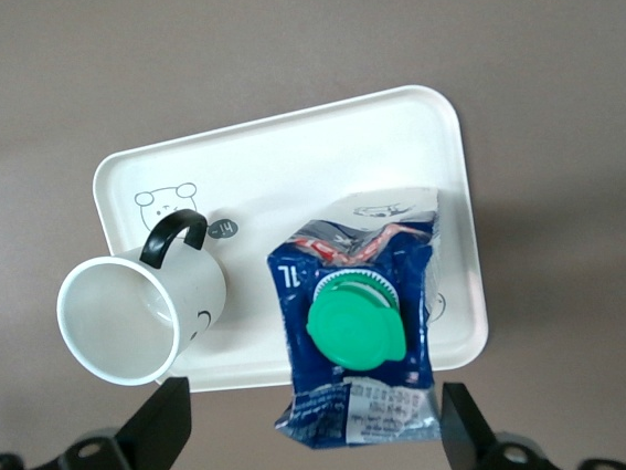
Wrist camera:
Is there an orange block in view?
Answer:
No.
Whether the green cap @ <357, 323> is to the gripper's right. It may not be in the frame, in which case answer not visible.
Answer:
Yes.
